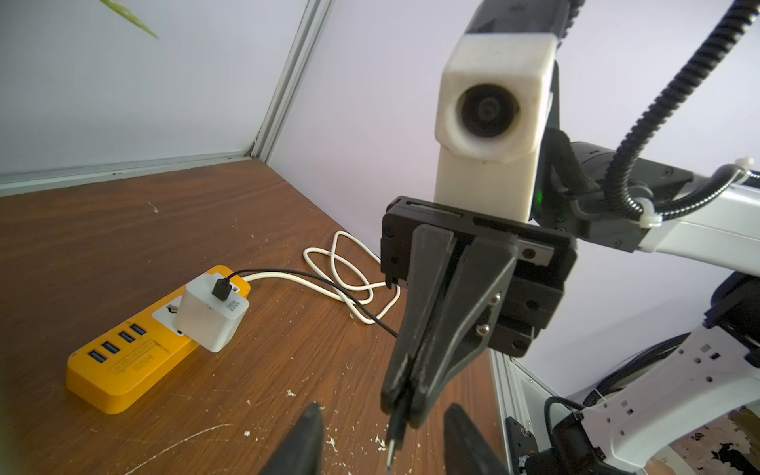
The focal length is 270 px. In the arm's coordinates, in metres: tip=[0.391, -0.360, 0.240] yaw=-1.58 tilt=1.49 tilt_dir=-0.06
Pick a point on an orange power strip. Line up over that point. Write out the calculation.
Orange power strip: pixel (119, 369)
Where the gripper would land: (380, 409)
Offset right in the picture ≈ -0.129 m
Offset up in the picture ≈ 0.079 m
Picture right, in the arm's axes = (cos(yaw), sin(yaw)) = (cos(-1.58), sin(-1.58)) = (-0.009, -1.000)
Picture up, in the arm's axes = (-sin(yaw), cos(yaw)) = (1.000, -0.009)
Move = offset right × picture right + offset up × picture up = -0.129 × (-0.009, -1.000) + 0.079 × (1.000, -0.009) = (0.080, 0.128) m
Target = tip + move = (0.391, -0.360) + (0.080, 0.128) = (0.471, -0.232) m
Distance to move = √(0.080² + 0.128²) = 0.151 m
Lined up already (within 0.02 m)? 0.151 ≥ 0.02, so no
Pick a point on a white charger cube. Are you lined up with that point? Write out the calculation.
White charger cube: pixel (209, 316)
Where the gripper would land: (380, 409)
Offset right in the picture ≈ -0.090 m
Offset up in the picture ≈ 0.121 m
Picture right, in the arm's axes = (cos(yaw), sin(yaw)) = (cos(-1.58), sin(-1.58)) = (-0.009, -1.000)
Picture up, in the arm's axes = (-sin(yaw), cos(yaw)) = (1.000, -0.009)
Move = offset right × picture right + offset up × picture up = -0.090 × (-0.009, -1.000) + 0.121 × (1.000, -0.009) = (0.122, 0.089) m
Target = tip + move = (0.391, -0.360) + (0.122, 0.089) = (0.513, -0.271) m
Distance to move = √(0.122² + 0.089²) = 0.151 m
Lined up (within 0.02 m)? 0.151 ≥ 0.02, so no
